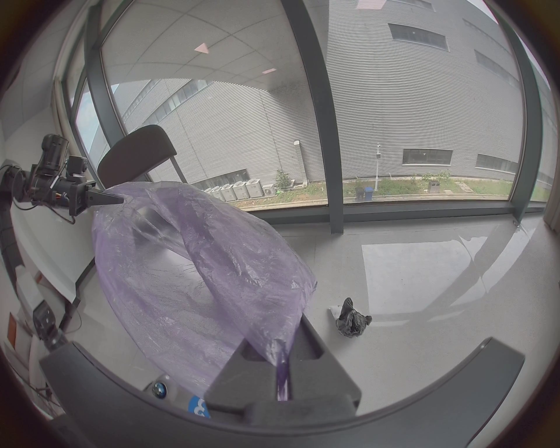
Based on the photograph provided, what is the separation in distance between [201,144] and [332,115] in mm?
740

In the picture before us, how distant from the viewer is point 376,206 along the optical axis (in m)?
0.72

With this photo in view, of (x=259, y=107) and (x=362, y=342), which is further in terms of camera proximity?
(x=259, y=107)

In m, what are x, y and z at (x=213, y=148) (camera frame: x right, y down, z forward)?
(-0.384, -0.438, 0.785)

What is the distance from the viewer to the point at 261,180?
0.85m

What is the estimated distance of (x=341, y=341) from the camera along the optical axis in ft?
1.28

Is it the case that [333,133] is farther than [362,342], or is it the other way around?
[333,133]

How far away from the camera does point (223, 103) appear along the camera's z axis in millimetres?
605

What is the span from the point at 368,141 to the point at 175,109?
41.78 inches

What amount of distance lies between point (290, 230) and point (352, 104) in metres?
0.69

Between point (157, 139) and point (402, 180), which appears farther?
point (402, 180)

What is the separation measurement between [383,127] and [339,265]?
2.066 feet

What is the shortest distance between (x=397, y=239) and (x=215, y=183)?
109.8 cm

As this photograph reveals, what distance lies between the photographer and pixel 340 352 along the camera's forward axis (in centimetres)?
36.3

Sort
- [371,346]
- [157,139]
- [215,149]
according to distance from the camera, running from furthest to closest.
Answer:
1. [215,149]
2. [157,139]
3. [371,346]

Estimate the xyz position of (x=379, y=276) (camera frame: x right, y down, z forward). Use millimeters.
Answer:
(397, 205, 513)

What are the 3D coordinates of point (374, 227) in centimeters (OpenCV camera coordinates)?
(48.7, 1.8, 70.0)

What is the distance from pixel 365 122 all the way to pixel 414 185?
41.8cm

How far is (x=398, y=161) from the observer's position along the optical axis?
569 millimetres

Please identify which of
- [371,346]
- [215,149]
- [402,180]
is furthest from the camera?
[215,149]

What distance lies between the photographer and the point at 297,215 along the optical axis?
856 millimetres

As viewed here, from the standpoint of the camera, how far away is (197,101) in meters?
0.61

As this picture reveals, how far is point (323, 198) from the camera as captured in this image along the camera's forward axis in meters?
0.82
